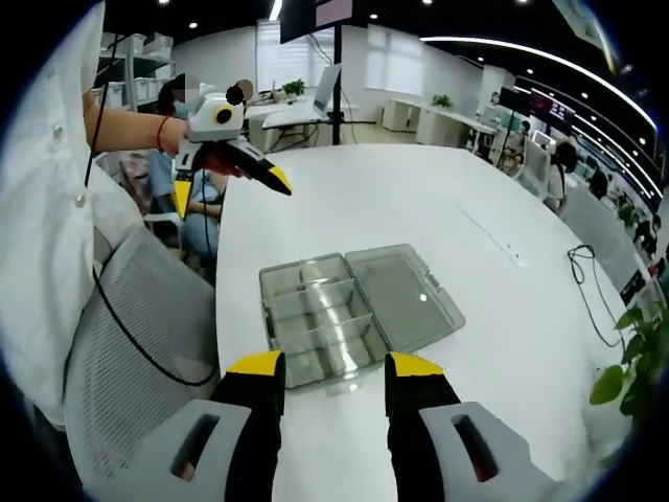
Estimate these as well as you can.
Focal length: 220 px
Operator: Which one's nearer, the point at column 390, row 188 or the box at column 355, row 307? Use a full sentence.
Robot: From the camera's viewpoint, the closer of the point at column 390, row 188 and the box at column 355, row 307 is the box at column 355, row 307.
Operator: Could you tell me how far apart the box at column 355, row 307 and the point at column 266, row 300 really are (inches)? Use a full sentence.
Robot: In the real scene, the box at column 355, row 307 and the point at column 266, row 300 are separated by 4.5 inches, point to point.
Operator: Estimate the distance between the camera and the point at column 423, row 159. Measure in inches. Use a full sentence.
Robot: The estimated depth of the point at column 423, row 159 from the camera is 29.9 inches.
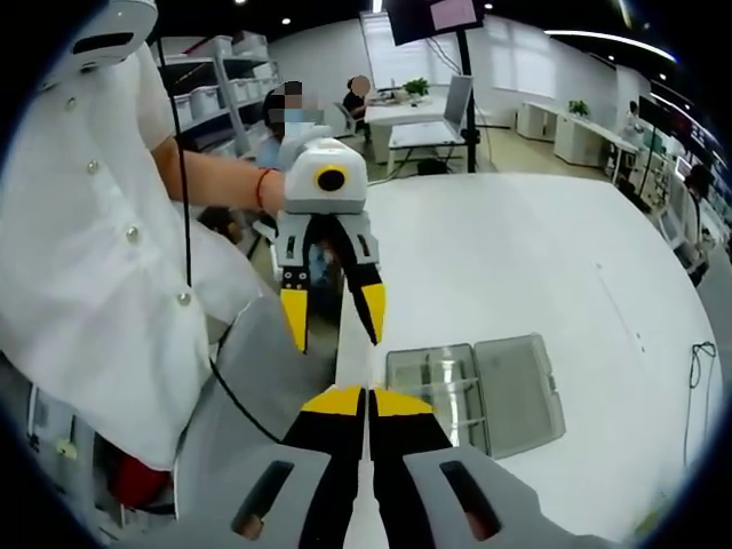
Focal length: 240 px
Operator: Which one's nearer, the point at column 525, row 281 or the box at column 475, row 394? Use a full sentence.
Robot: From the camera's viewpoint, the closer of the point at column 525, row 281 and the box at column 475, row 394 is the box at column 475, row 394.
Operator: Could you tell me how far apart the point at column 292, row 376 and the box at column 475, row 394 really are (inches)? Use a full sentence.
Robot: In the real scene, the point at column 292, row 376 and the box at column 475, row 394 are separated by 9.4 inches, point to point.
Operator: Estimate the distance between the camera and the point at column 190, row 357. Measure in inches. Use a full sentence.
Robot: The estimated depth of the point at column 190, row 357 from the camera is 6.9 inches.
